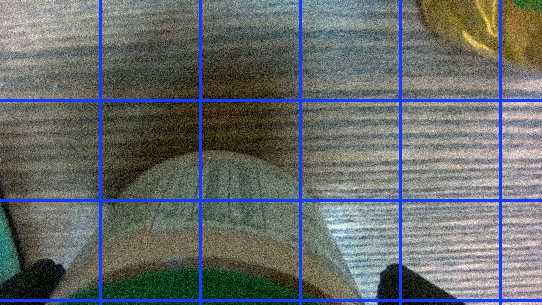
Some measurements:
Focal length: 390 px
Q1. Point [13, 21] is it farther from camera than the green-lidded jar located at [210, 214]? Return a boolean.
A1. True

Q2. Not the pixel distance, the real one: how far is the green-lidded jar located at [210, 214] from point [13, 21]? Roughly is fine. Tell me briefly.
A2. They're about 0.08m apart.

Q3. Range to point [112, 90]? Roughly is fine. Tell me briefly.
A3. 0.11m from the camera.

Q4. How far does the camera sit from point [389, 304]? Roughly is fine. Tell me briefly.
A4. About 0.10m from the camera.

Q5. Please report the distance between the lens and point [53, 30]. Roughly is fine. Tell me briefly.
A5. Depth: 0.10m.

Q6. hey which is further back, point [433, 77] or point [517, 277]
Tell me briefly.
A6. The more distant is point [517, 277].

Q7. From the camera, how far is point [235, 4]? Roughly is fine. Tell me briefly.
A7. Depth: 0.10m.

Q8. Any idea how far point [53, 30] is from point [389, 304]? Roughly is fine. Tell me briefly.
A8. About 0.11m apart.

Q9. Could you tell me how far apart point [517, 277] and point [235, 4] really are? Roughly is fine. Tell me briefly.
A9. It's about 0.13m.

